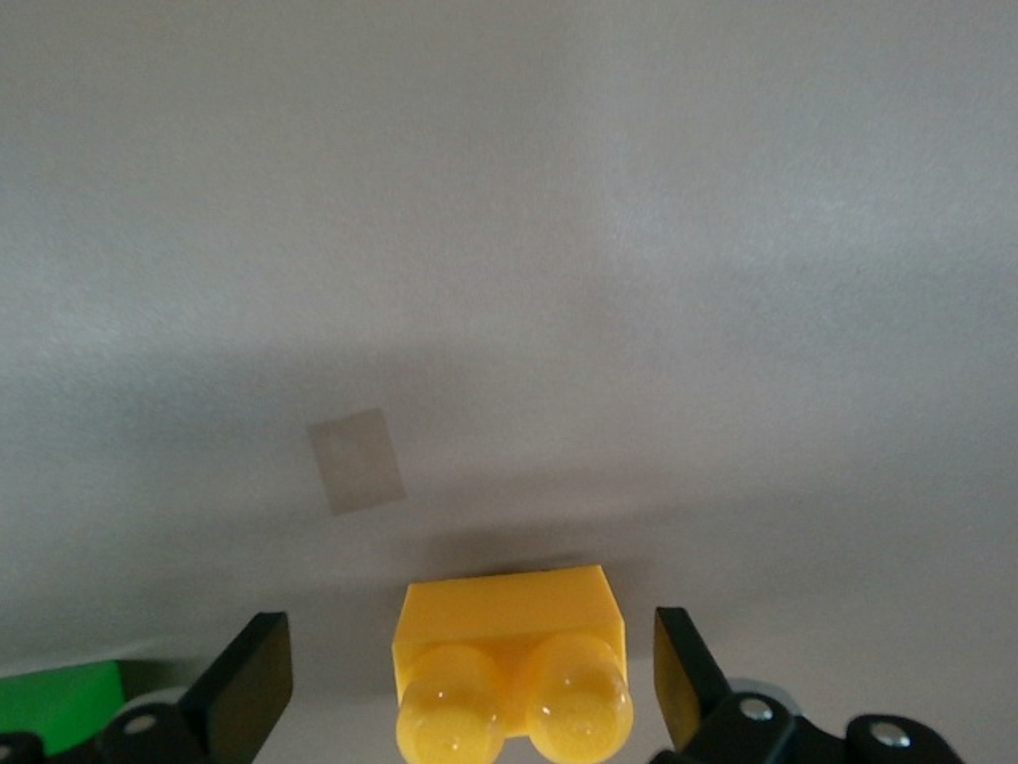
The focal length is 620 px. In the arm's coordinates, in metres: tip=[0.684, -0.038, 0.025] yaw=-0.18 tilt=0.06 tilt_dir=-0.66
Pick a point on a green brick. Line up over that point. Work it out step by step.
Green brick: pixel (54, 705)
Going straight down, the gripper lands at: (475, 610)
Error right in the picture: about -0.119 m
Error up in the picture: about -0.025 m
Picture right, in the arm's axes = (cos(yaw), sin(yaw)) = (cos(-0.18), sin(-0.18)) = (0.984, -0.179)
Picture up, in the arm's axes = (-sin(yaw), cos(yaw)) = (0.179, 0.984)
Move = error right * picture right + error up * picture up = -0.119 * (0.984, -0.179) + (-0.025) * (0.179, 0.984) = (-0.122, -0.003) m
Goal = tip + move = (0.684, -0.038) + (-0.122, -0.003) = (0.562, -0.041) m
Distance to move = sqrt((-0.122)^2 + (-0.003)^2) = 0.122 m
Lined up already (within 0.02 m)? 0.122 >= 0.02, so no
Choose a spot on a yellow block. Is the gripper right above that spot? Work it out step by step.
Yellow block: pixel (506, 654)
Going straight down, the gripper lands at: (475, 610)
Error right in the picture: about 0.008 m
Error up in the picture: about -0.008 m
Picture right, in the arm's axes = (cos(yaw), sin(yaw)) = (cos(-0.18), sin(-0.18)) = (0.984, -0.179)
Picture up, in the arm's axes = (-sin(yaw), cos(yaw)) = (0.179, 0.984)
Move = error right * picture right + error up * picture up = 0.008 * (0.984, -0.179) + (-0.008) * (0.179, 0.984) = (0.006, -0.009) m
Goal = tip + move = (0.684, -0.038) + (0.006, -0.009) = (0.690, -0.047) m
Distance to move = sqrt(0.006^2 + (-0.009)^2) = 0.011 m
Lined up (within 0.02 m)? 0.011 < 0.02, so yes
